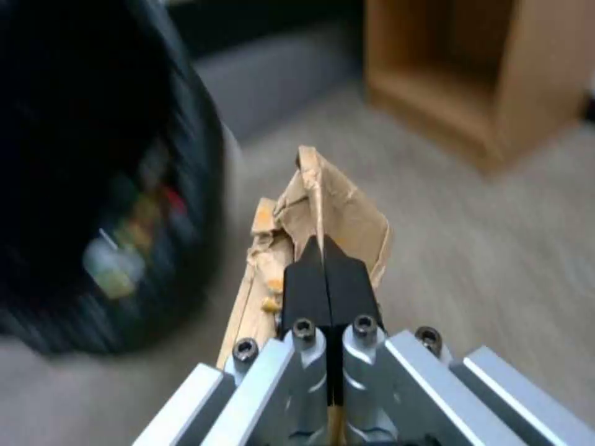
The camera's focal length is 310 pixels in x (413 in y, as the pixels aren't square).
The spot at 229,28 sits 28 inches from the camera.
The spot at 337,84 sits 38 inches from the camera.
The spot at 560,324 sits 16 inches from the camera.
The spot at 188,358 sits 17 inches from the camera.
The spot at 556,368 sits 14 inches from the camera.
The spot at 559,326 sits 16 inches from the camera.
